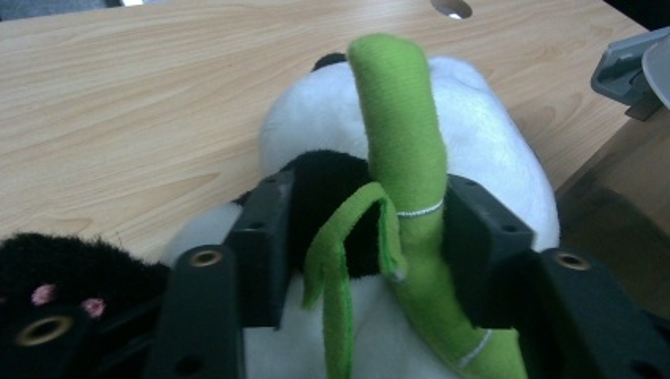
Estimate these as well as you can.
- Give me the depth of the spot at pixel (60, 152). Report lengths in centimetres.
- 20.6 centimeters
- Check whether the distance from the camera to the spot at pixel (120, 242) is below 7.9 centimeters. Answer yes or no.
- no
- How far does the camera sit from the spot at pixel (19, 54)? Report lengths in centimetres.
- 24.3 centimeters
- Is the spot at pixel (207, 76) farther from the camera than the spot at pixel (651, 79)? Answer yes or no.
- yes
